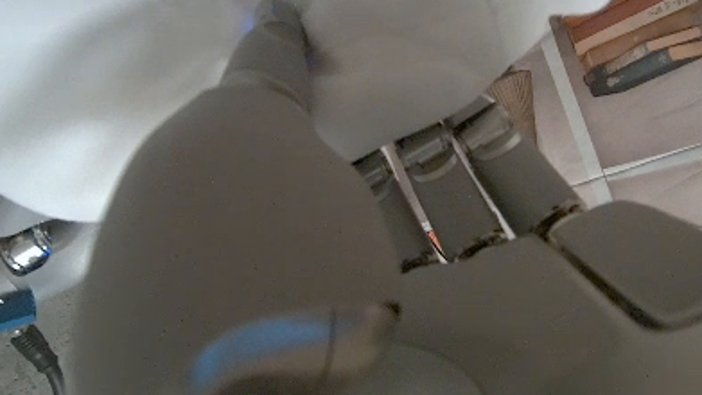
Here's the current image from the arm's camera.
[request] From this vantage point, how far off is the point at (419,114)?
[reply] approximately 0.112 metres
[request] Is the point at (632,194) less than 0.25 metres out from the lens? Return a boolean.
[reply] false
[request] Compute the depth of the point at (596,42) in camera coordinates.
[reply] approximately 0.484 metres
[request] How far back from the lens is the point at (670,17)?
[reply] approximately 0.430 metres
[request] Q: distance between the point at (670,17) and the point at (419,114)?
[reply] approximately 0.499 metres
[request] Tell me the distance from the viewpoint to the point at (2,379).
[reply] approximately 0.703 metres
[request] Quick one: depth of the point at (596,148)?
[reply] approximately 0.523 metres
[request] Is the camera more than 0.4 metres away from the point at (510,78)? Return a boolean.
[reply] true
